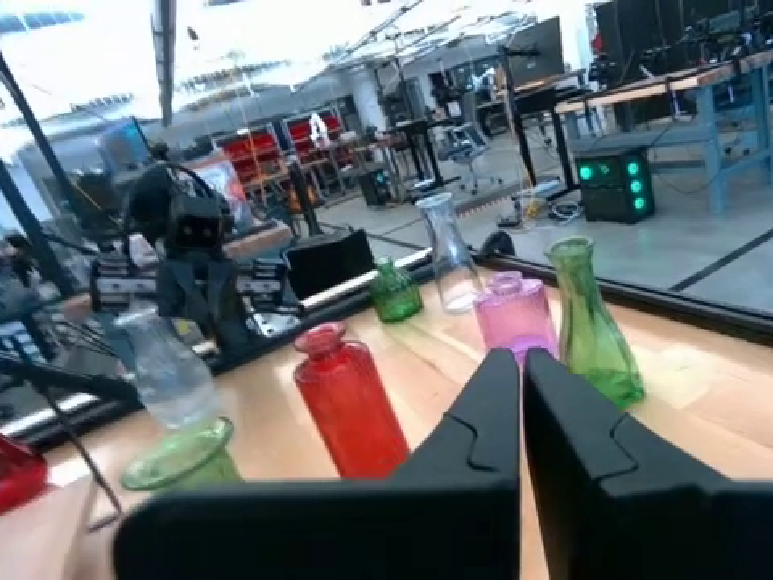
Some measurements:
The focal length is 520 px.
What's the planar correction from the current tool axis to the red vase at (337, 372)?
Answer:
Left 8.7 cm / down 10.5 cm
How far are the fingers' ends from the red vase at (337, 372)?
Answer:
22.8 cm
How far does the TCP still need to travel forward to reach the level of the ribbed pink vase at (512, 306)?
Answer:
34.4 cm
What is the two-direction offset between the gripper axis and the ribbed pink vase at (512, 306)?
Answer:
Right 3.5 cm / down 12.9 cm
